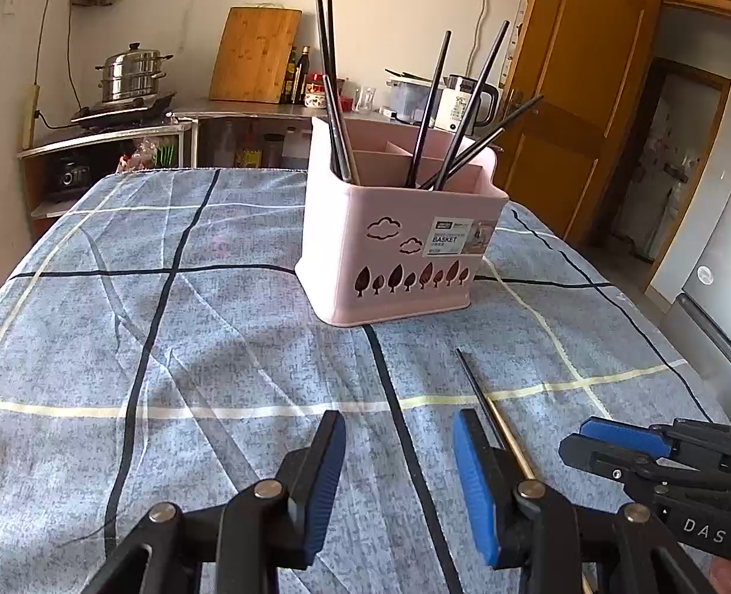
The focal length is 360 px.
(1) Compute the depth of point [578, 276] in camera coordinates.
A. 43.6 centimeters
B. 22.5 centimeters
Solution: A.
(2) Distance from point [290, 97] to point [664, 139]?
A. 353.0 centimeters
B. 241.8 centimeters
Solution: A.
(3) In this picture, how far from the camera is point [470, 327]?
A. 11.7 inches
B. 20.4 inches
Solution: A.
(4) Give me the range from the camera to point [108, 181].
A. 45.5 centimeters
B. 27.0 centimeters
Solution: A.
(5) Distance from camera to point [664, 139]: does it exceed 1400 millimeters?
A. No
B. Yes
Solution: B.
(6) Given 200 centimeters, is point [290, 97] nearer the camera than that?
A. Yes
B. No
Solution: A.
